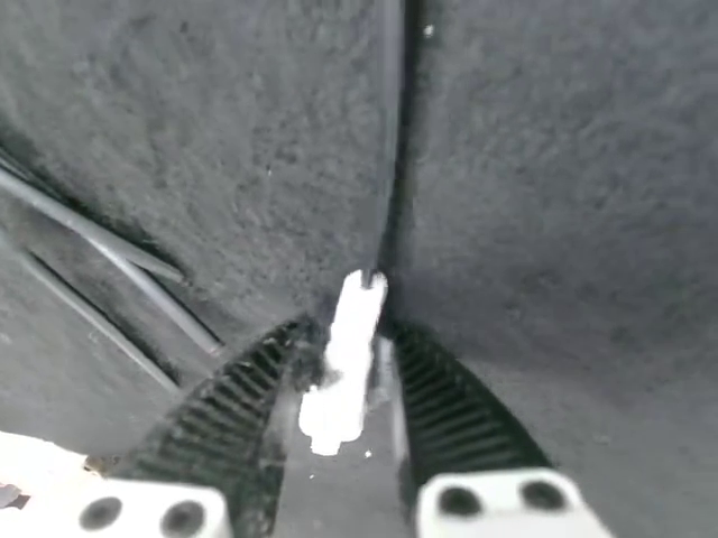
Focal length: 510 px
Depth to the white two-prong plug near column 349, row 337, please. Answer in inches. It's 4.4 in away.
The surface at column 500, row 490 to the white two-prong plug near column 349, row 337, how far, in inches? I'd say 1.8 in.
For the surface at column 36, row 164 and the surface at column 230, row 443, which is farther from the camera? The surface at column 36, row 164 is more distant.
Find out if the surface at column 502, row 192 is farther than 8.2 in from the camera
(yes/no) No.
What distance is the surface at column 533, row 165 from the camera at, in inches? Somewhere near 3.2 in.
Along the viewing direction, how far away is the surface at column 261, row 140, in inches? About 3.7 in.
